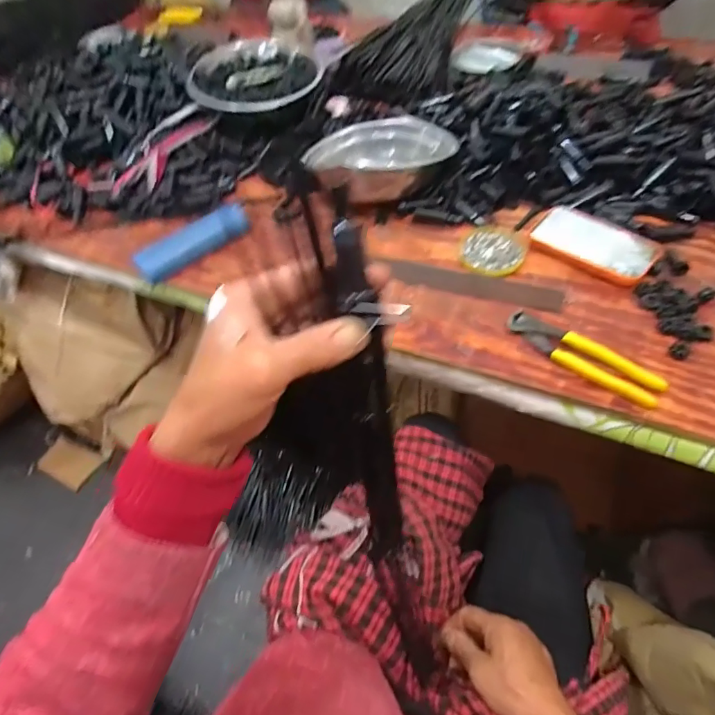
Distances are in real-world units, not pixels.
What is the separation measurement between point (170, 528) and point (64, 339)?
87.3cm

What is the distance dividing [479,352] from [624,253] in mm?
234

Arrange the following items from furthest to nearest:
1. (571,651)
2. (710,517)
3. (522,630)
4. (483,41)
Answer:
(710,517) → (483,41) → (571,651) → (522,630)

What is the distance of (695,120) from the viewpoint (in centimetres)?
70.3

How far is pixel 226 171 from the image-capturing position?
29.80 inches

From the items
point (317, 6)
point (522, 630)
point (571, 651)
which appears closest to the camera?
point (522, 630)

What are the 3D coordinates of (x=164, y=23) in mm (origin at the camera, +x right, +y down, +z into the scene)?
(-486, -842, 1171)

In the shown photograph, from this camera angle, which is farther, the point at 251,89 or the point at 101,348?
the point at 101,348

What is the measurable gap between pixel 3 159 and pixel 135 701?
3.079ft

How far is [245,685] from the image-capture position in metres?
0.437

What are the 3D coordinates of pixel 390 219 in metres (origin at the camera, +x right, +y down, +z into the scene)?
(0.048, -0.201, 0.678)

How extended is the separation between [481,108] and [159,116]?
0.562m

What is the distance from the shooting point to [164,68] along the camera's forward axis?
849 millimetres

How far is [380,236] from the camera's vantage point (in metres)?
0.653

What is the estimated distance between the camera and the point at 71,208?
73.7 cm

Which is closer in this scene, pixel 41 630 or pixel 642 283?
pixel 41 630

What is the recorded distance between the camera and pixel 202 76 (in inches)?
31.58

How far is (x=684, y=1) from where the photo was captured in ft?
5.039

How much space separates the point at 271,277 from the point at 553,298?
0.417m

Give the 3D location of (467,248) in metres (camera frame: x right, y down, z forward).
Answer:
(0.147, -0.146, 0.620)

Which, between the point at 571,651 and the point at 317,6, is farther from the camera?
the point at 317,6

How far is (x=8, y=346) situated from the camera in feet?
3.407

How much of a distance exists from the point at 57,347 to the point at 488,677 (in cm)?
99.7
